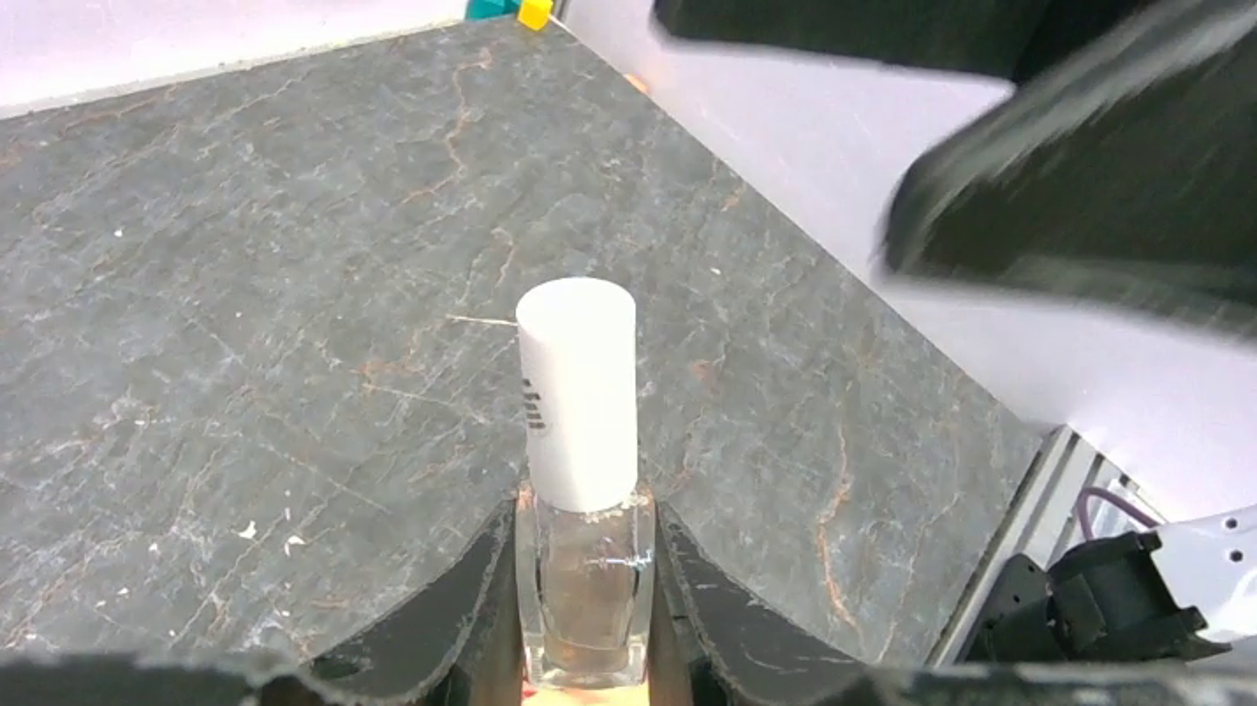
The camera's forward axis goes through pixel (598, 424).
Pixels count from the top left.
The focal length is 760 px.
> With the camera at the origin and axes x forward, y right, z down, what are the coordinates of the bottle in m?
(0.111, -0.002, 0.013)
